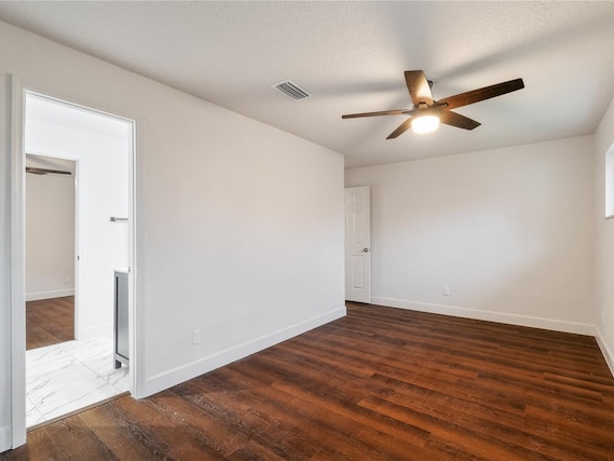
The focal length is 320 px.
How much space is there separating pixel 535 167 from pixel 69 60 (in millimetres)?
5034

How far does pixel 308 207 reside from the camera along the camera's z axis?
4200mm

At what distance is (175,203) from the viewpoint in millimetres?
2698

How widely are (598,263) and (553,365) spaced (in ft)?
4.72

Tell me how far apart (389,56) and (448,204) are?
3.25 metres

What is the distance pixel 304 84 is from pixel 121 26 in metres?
1.27

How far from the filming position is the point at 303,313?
4.12 metres

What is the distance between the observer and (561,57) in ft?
7.00

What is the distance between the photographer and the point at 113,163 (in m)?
4.19

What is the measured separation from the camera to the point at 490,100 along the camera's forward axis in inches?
111

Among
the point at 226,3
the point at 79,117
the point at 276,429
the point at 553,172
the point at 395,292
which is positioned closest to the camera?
the point at 226,3

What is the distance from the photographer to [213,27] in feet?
6.17

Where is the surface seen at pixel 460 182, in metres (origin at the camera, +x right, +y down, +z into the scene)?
(2.31, -0.71, 4.75)

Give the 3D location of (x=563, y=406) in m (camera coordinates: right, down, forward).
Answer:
(1.85, 1.27, 2.26)

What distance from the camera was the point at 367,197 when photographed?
5.54m

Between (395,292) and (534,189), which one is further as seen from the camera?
(395,292)

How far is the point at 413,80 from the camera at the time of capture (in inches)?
78.8

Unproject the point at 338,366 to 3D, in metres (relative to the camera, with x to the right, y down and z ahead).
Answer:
(0.30, 1.29, 3.02)

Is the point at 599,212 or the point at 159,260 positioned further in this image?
the point at 599,212

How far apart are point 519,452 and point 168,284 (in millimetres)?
2638

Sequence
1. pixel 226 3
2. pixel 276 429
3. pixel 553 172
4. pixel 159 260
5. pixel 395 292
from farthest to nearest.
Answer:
1. pixel 395 292
2. pixel 553 172
3. pixel 159 260
4. pixel 276 429
5. pixel 226 3

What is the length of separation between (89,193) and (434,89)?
4.04 m

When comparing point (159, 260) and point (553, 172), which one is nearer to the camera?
point (159, 260)
